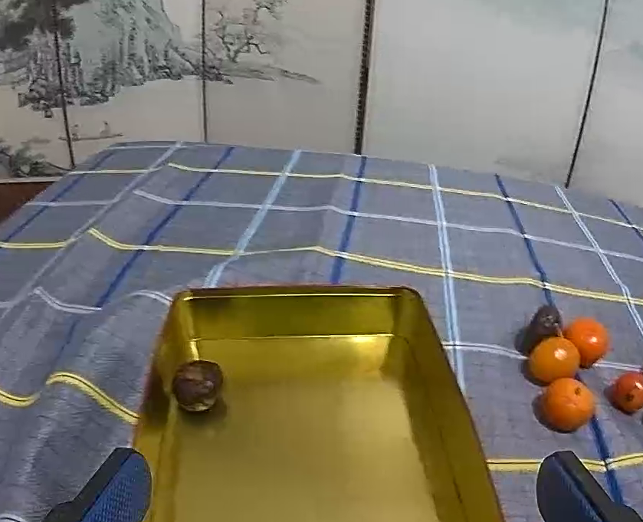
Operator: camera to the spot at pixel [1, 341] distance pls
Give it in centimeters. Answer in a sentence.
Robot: Along the camera's viewing axis, the spot at pixel [1, 341] is 32.1 cm out.
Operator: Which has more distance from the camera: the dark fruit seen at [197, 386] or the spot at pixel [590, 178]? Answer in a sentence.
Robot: Seen from the camera, of the spot at pixel [590, 178] and the dark fruit seen at [197, 386] the further one is the spot at pixel [590, 178].
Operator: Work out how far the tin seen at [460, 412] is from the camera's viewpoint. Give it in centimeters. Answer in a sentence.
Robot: The distance from the camera to the tin seen at [460, 412] is 24.3 cm.
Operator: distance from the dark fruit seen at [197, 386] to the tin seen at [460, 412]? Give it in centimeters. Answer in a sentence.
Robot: The actual distance between the dark fruit seen at [197, 386] and the tin seen at [460, 412] is close to 16.1 cm.
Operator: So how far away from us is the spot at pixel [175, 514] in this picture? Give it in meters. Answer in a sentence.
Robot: The depth of the spot at pixel [175, 514] is 0.226 m.
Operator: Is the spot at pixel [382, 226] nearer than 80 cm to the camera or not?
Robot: yes
